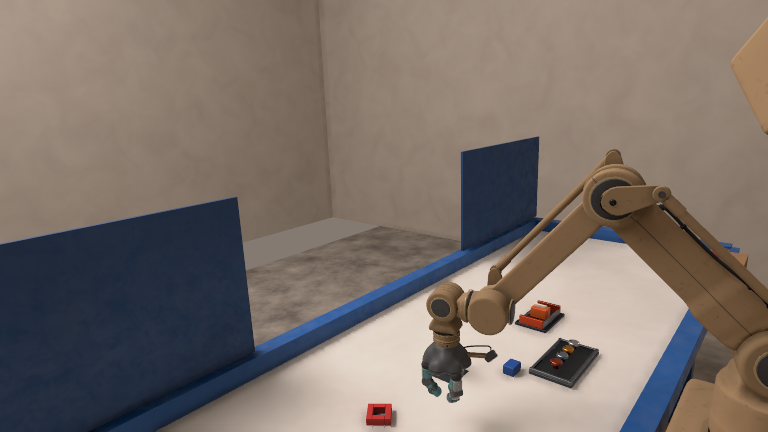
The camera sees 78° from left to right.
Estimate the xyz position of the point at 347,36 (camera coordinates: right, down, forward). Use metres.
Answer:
(-0.455, -2.236, 5.949)

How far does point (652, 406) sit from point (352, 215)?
5.576m

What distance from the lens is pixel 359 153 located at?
6228 millimetres

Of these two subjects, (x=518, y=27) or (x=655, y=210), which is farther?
(x=518, y=27)

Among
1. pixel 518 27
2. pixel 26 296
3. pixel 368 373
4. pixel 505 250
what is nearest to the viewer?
pixel 26 296

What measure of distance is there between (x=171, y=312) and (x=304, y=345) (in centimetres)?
44.7

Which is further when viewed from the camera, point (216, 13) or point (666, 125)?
point (216, 13)

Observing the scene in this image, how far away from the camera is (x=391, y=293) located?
1799 millimetres

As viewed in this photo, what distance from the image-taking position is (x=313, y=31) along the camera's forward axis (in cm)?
615.8

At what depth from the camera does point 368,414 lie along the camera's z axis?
1161 mm

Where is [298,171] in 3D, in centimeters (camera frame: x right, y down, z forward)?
(-112.1, -58.4, 626.3)

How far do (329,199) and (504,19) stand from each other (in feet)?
10.926

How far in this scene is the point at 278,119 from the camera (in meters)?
5.924

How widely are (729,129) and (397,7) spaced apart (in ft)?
11.364

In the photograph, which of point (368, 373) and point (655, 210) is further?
point (368, 373)

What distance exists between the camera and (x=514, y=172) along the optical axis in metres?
2.520

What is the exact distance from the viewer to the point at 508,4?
4532 mm

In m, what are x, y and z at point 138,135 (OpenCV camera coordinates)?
(-2.420, -0.793, 4.708)

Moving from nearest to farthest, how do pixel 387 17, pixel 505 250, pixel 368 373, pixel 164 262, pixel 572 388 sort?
pixel 164 262
pixel 572 388
pixel 368 373
pixel 505 250
pixel 387 17

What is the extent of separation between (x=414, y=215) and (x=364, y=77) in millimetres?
1814

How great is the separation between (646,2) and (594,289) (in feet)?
9.949

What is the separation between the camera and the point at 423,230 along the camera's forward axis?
578.5 centimetres

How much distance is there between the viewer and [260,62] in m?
5.632
